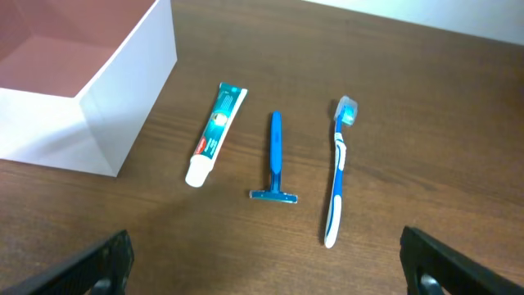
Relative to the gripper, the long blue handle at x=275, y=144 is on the right.
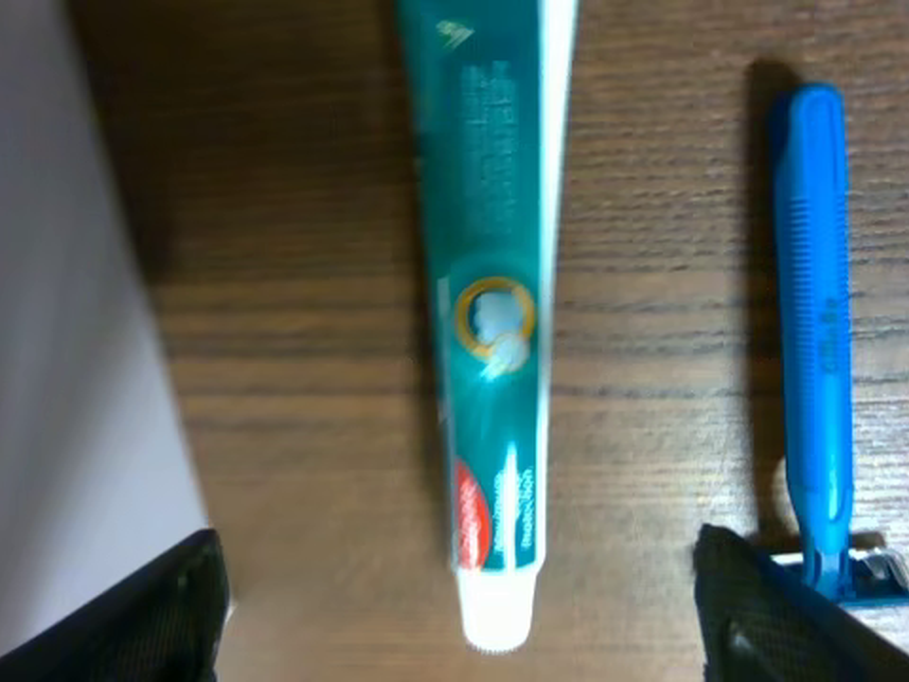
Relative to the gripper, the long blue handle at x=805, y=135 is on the right.
